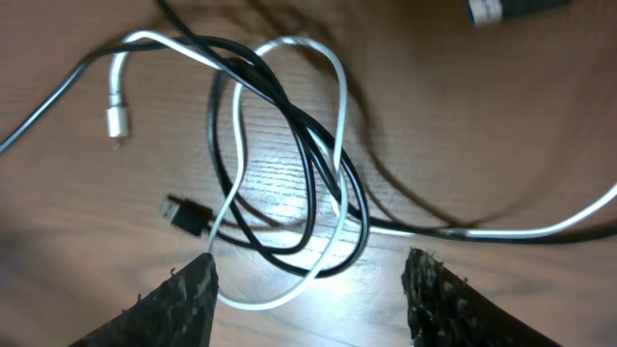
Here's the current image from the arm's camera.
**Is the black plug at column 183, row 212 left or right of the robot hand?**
My answer: left.

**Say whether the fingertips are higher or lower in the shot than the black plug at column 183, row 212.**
In the shot, the fingertips appear lower than the black plug at column 183, row 212.

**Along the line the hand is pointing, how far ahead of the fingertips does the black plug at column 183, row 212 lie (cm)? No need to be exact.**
It's 10 cm.

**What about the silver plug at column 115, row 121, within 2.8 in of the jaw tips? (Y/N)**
N

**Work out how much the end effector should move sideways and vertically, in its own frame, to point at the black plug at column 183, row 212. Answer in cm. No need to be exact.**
Go 8 cm to the left and 4 cm down.

